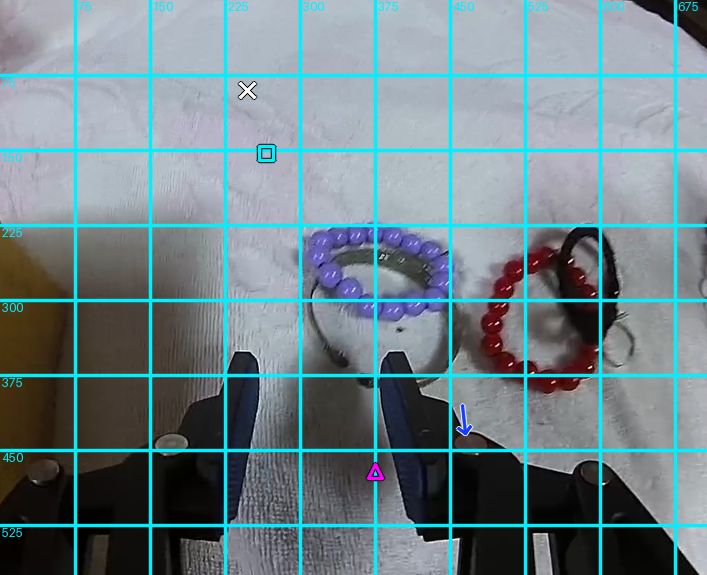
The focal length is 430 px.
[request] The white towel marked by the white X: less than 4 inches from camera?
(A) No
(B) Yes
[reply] (A)
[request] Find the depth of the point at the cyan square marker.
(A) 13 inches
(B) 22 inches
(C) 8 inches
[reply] (C)
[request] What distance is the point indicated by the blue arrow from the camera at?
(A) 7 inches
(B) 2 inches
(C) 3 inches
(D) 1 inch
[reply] (C)
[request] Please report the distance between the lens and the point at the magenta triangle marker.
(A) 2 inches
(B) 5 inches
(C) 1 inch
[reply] (B)
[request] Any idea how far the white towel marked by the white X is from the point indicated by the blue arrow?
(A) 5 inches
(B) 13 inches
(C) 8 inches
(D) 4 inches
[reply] (C)
